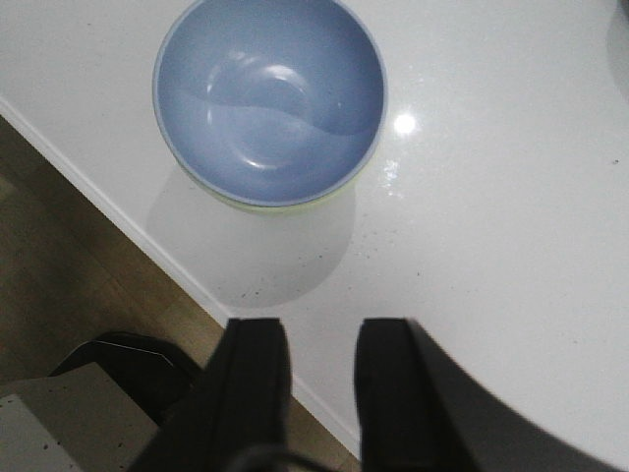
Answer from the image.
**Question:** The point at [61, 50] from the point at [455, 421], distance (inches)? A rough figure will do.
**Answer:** 16

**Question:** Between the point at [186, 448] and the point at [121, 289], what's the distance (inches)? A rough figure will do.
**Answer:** 40

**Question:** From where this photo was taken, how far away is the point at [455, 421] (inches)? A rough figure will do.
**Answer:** 3

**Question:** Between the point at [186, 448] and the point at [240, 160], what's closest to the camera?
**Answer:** point at [186, 448]

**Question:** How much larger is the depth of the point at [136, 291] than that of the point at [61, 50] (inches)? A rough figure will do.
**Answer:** 25

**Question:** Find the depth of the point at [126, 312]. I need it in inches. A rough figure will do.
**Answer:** 39

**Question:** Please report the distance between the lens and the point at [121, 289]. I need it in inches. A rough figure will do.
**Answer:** 40

